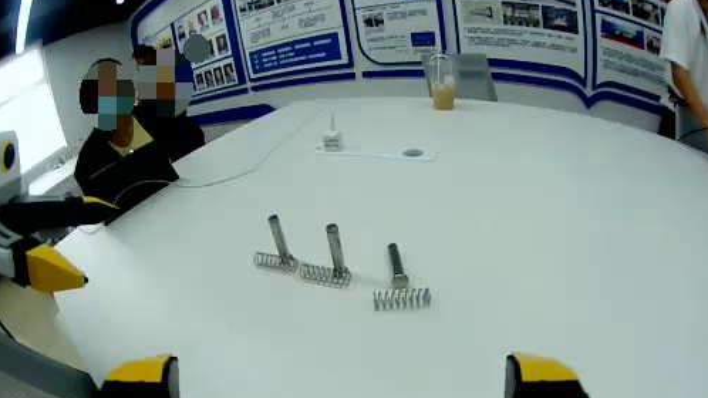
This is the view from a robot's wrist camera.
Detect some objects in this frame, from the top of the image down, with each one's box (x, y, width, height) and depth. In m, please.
- plastic cup with drink: [428, 53, 30, 58], 0.793 m
- gray mesh chair: [421, 54, 77, 47], 1.535 m
- small white bottle: [323, 112, 20, 40], 0.600 m
- metal spring: [253, 252, 46, 21], 0.339 m
- metal spring: [300, 263, 51, 24], 0.307 m
- metal spring: [374, 289, 57, 22], 0.258 m

